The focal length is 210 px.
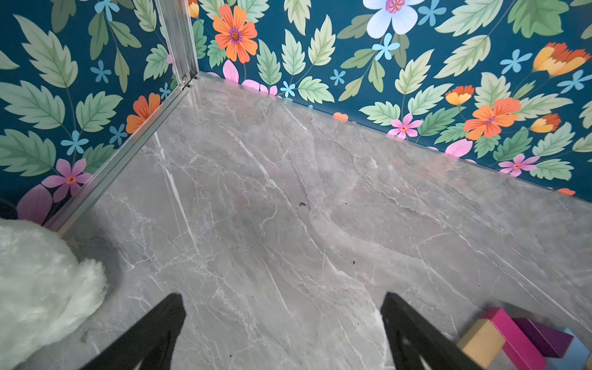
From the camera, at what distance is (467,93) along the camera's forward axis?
1.170ft

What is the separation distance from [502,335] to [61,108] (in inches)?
23.99

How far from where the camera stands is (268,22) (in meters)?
0.362

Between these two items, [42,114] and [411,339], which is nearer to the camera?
[411,339]

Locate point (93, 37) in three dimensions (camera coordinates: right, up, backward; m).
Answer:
(-0.261, 0.187, -0.278)

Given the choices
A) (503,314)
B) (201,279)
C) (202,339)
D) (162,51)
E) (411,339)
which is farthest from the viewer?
(162,51)

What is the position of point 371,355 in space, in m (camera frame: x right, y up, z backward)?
(0.093, -0.176, -0.229)

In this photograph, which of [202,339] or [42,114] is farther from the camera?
[42,114]

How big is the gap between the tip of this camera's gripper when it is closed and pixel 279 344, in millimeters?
166

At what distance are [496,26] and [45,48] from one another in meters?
0.576

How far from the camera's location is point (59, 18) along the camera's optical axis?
0.786 ft

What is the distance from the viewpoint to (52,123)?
26.2 centimetres

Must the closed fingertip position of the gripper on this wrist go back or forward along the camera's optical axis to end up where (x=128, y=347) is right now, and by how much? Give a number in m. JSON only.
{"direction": "back", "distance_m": 0.031}

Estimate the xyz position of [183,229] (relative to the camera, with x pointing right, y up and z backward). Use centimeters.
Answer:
(-13.3, -5.2, -26.6)

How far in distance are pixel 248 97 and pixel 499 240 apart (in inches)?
19.70

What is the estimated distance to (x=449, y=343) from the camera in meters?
0.064

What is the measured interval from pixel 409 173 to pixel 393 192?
0.192 ft

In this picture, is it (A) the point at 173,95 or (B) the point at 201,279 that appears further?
(A) the point at 173,95

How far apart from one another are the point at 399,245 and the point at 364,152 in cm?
16.8

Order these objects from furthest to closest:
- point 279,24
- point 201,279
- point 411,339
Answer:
point 279,24 > point 201,279 > point 411,339

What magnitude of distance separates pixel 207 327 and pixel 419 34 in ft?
1.544

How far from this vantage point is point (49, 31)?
0.235 metres

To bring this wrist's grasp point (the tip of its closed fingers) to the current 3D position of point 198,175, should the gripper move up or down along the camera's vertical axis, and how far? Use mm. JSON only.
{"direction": "up", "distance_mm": 65}

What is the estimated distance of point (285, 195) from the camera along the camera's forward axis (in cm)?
31.6

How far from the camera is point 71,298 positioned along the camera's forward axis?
183mm

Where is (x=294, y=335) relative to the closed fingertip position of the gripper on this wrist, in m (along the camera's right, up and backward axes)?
(0.008, -0.103, -0.131)

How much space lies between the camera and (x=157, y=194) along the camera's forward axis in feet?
0.933
